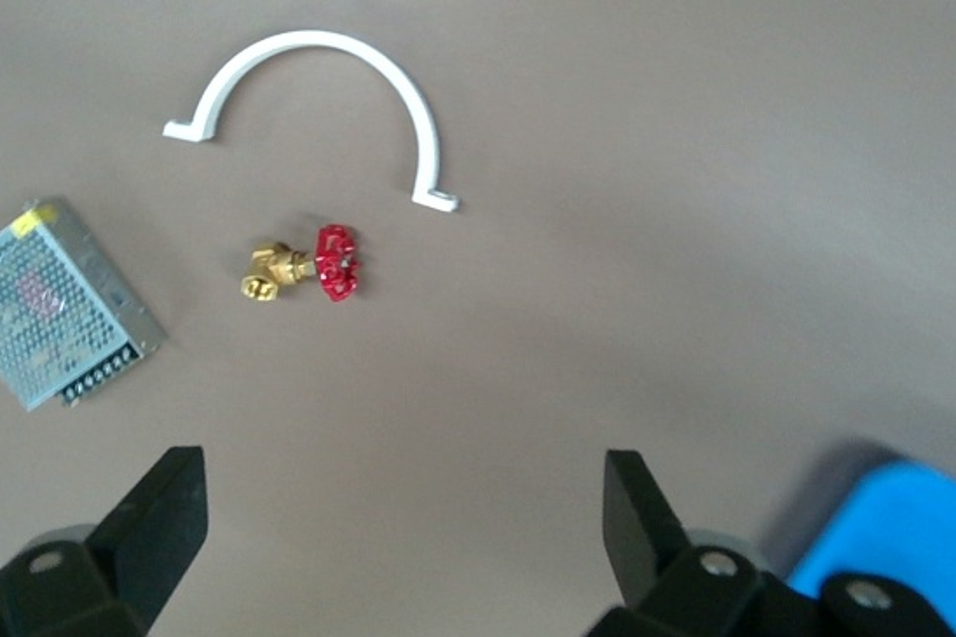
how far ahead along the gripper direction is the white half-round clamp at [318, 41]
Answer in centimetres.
Approx. 29.3 centimetres.
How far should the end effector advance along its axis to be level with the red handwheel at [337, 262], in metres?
Approx. 0.281 metres.
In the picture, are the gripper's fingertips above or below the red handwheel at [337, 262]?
Below.
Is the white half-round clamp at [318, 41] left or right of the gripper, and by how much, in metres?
Left by 0.074 metres.
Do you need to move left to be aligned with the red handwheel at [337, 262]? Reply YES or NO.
YES.
